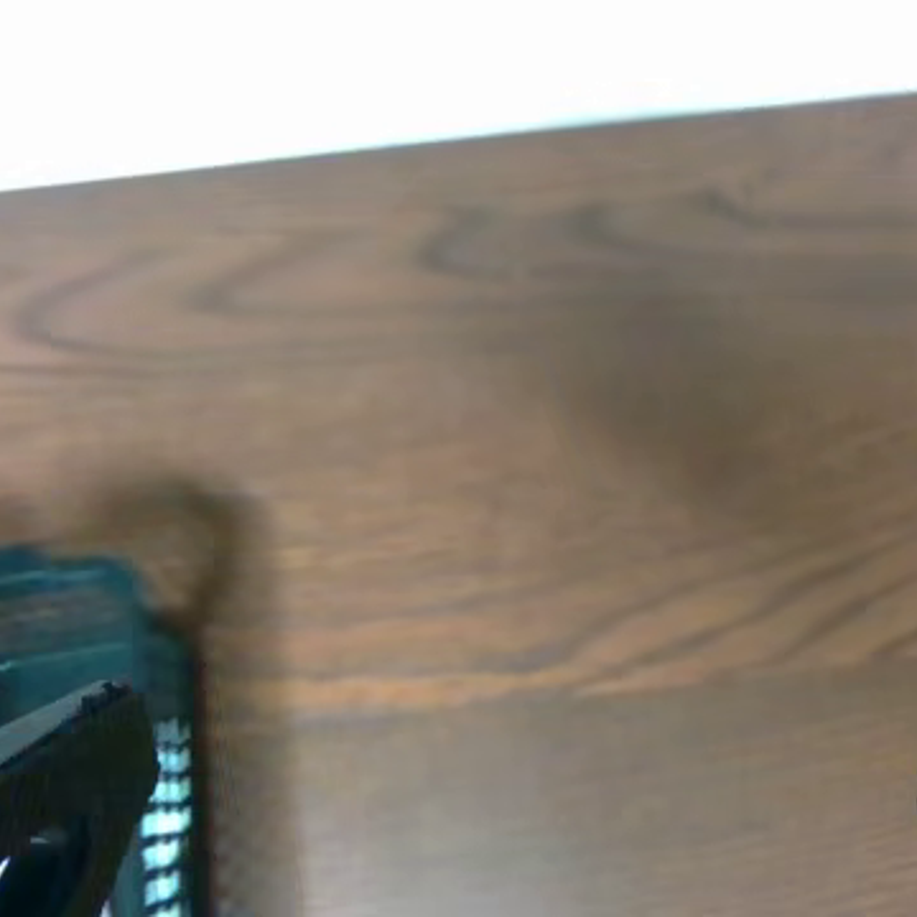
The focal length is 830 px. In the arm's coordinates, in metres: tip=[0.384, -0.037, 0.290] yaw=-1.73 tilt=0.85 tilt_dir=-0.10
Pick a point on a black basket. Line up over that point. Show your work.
Black basket: pixel (16, 625)
Going straight down, the gripper lands at: (577, 805)
Gap right in the image ≈ -0.247 m
Gap up in the image ≈ 0.072 m
Image right, in the arm's axes = (cos(yaw), sin(yaw)) = (cos(-1.73), sin(-1.73)) = (-0.159, -0.987)
Image up, in the arm's axes = (-sin(yaw), cos(yaw)) = (0.987, -0.159)
Move = gap right × image right + gap up × image up = -0.247 × (-0.159, -0.987) + 0.072 × (0.987, -0.159) = (0.110, 0.232) m
Goal = tip + move = (0.384, -0.037) + (0.110, 0.232) = (0.494, 0.195) m
Length of the move = √(0.110² + 0.232²) = 0.257 m
Lined up before moving (within 0.02 m)? 0.257 ≥ 0.02, so no
